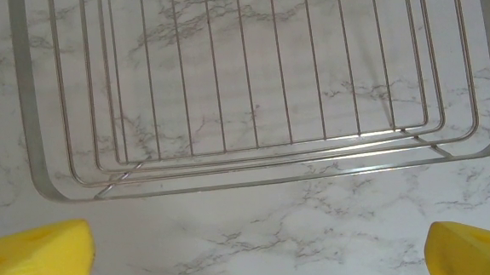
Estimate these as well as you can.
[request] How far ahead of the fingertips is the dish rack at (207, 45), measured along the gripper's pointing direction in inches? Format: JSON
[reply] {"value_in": 10.1}
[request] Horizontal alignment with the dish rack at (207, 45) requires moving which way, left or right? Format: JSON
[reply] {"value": "left"}
